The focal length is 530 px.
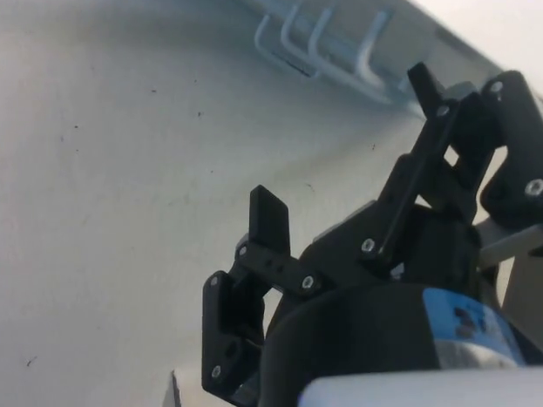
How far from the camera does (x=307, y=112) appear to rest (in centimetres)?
53.5

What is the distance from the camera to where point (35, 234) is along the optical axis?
526 mm

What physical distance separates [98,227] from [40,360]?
0.170 metres

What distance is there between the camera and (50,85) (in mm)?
481

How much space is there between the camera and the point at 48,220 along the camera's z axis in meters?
0.523

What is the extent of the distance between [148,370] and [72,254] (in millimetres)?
167

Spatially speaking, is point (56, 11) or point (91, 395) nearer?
point (56, 11)

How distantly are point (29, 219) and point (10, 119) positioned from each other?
3.83 inches

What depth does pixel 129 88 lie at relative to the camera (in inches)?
19.46

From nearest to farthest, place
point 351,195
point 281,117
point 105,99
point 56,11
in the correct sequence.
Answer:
point 56,11, point 105,99, point 281,117, point 351,195

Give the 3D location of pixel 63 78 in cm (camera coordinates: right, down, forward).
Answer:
(-18.6, -11.1, 48.1)

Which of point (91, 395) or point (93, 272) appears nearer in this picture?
point (93, 272)

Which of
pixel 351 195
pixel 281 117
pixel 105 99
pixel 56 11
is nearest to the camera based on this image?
pixel 56 11

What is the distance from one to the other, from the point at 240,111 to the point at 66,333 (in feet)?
0.993

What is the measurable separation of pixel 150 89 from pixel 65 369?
0.324 metres

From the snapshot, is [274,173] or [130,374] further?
[130,374]

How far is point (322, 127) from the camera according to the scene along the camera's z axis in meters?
0.544

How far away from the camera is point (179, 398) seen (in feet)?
2.054

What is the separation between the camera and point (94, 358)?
588mm

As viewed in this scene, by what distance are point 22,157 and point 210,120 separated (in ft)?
0.582

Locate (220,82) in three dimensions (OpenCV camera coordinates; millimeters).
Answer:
(-49, -115, 508)

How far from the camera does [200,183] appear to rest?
1.772 ft

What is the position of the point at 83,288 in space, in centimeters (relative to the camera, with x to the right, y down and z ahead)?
(-19.7, 9.0, 55.7)
